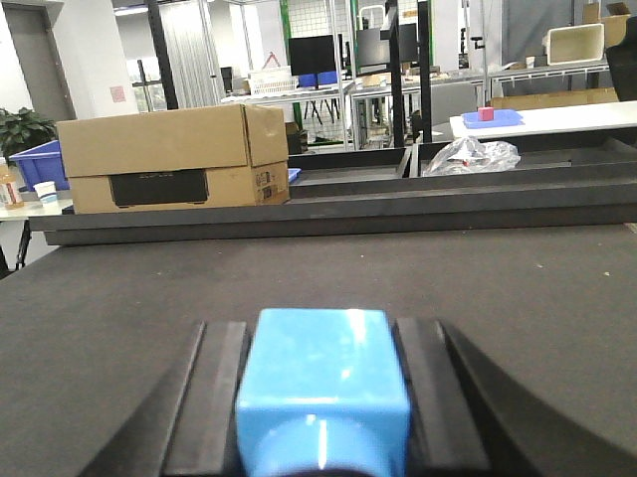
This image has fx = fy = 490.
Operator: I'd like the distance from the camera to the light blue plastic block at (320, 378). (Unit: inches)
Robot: The light blue plastic block at (320, 378) sits about 3.4 in away.
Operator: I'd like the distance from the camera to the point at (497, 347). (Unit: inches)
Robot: The point at (497, 347) sits about 24.0 in away.
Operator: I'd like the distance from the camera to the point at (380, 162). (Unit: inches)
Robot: The point at (380, 162) sits about 69.9 in away.
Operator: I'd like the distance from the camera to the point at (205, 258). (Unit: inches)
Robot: The point at (205, 258) sits about 39.6 in away.
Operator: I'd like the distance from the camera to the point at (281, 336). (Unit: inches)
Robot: The point at (281, 336) sits about 3.9 in away.
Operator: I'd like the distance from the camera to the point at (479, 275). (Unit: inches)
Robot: The point at (479, 275) sits about 31.0 in away.
